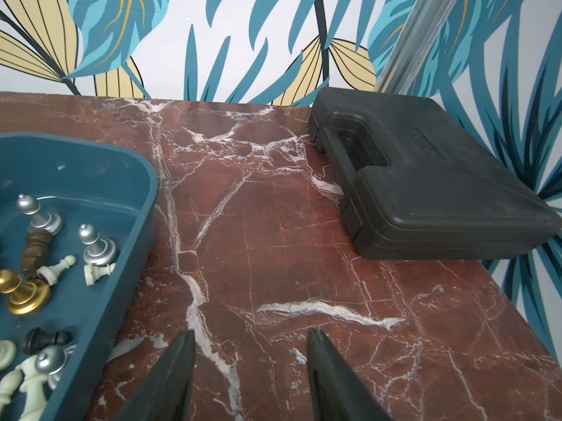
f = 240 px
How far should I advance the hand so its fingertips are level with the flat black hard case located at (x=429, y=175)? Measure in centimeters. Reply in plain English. The approach-axis offset between the TCP and the flat black hard case located at (x=429, y=175) is 16.2 cm.
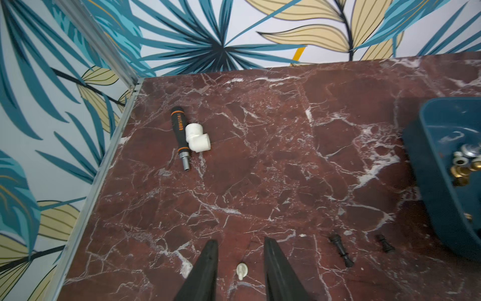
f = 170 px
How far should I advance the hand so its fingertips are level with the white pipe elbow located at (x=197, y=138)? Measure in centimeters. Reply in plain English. The approach-axis offset between the TCP and the white pipe elbow located at (x=197, y=138) is 26.7 cm.
